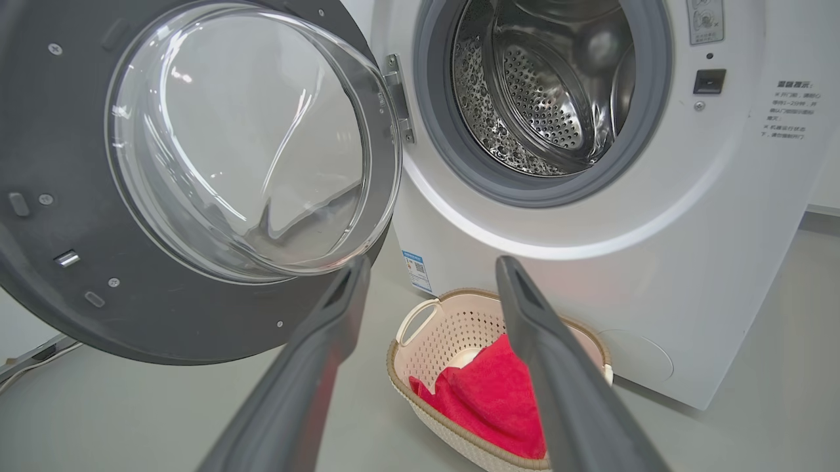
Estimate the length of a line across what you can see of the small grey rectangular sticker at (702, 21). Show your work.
Physical size ≈ 2.5 cm
Endpoints: (689, 22), (723, 20)
Size in pixels = √((723 - 689)² + (22 - 20)²) = 34 px
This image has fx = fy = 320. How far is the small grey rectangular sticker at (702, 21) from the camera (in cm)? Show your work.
Distance = focal length × physical size / size in pixels = 320 × 2.5 / 34 = 23.5 cm
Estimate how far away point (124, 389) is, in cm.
74.8
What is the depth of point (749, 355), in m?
0.505
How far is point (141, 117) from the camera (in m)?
0.254
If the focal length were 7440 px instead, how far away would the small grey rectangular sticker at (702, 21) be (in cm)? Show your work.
Distance = focal length × physical size / size in pixels = 7440 × 2.5 / 34 = 547.1 cm
